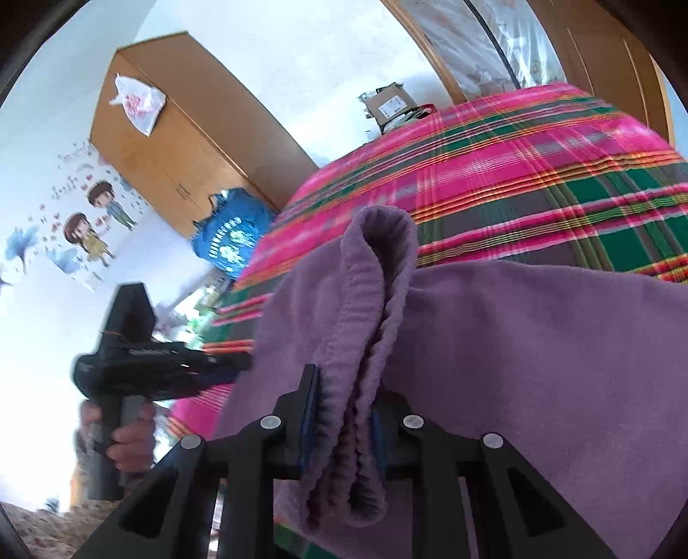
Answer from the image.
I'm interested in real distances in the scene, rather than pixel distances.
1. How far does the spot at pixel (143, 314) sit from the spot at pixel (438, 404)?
247 mm
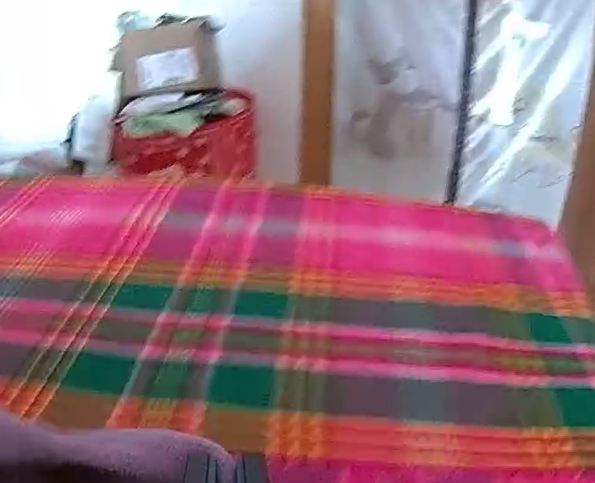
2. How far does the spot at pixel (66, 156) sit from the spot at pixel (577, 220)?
1473 mm
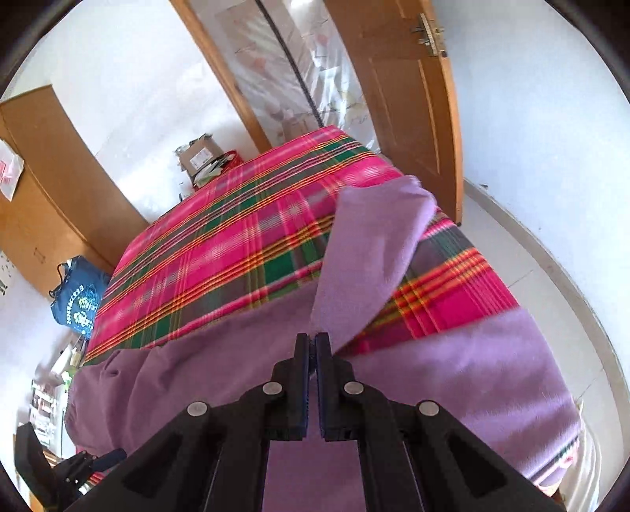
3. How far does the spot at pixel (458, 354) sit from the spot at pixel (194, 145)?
1467 mm
